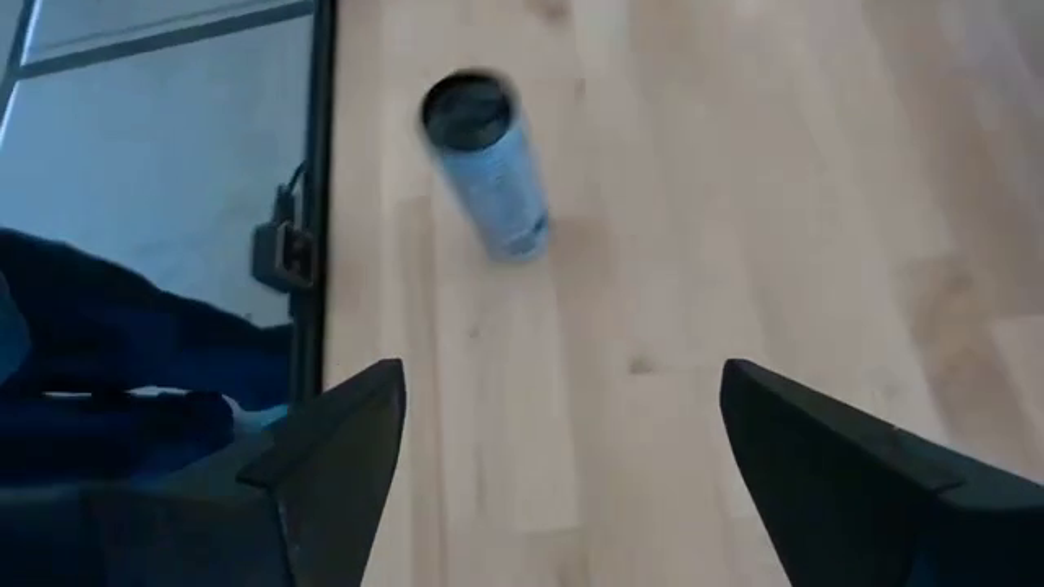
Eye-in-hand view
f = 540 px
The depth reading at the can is 28.4 centimeters.
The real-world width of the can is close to 5.0 centimeters.
